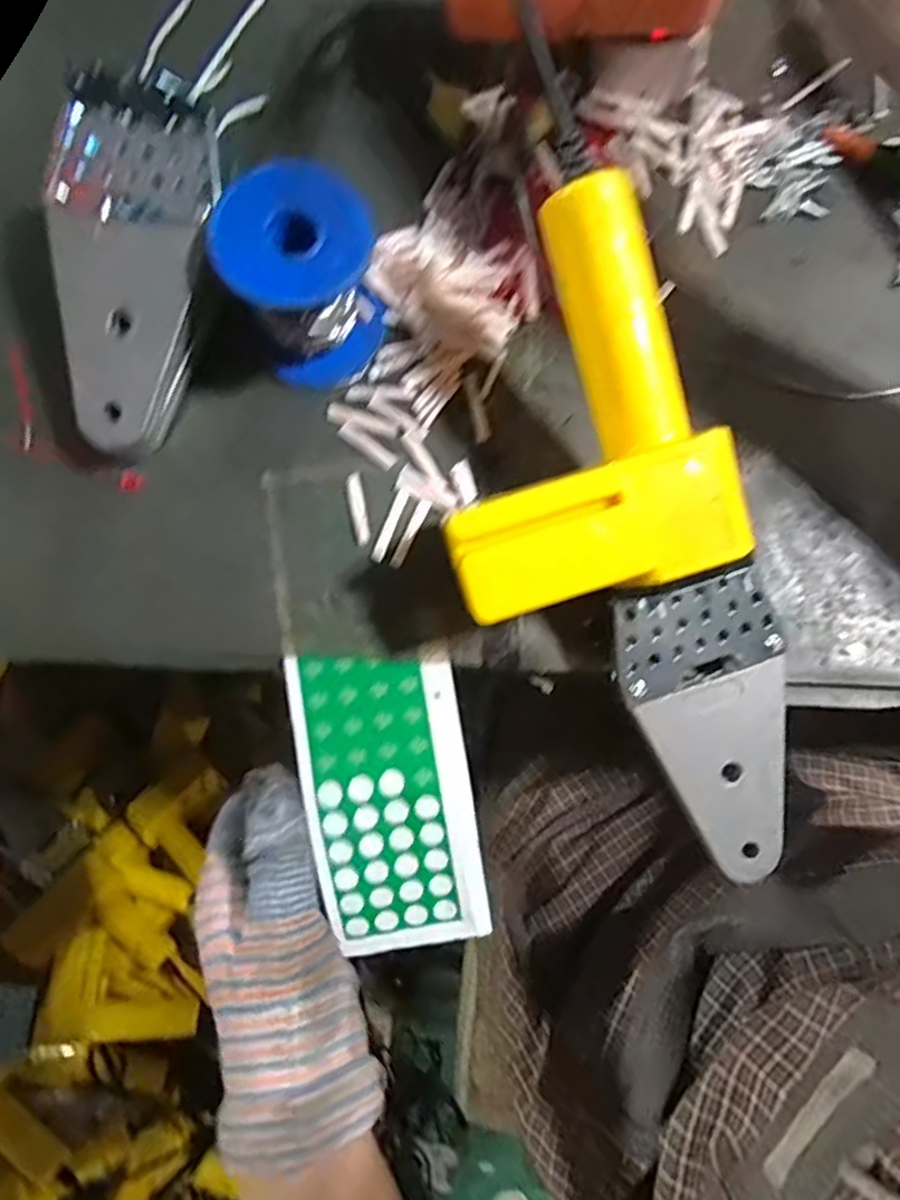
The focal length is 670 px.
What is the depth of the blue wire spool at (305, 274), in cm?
28.9
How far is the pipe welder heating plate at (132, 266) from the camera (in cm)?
27.8
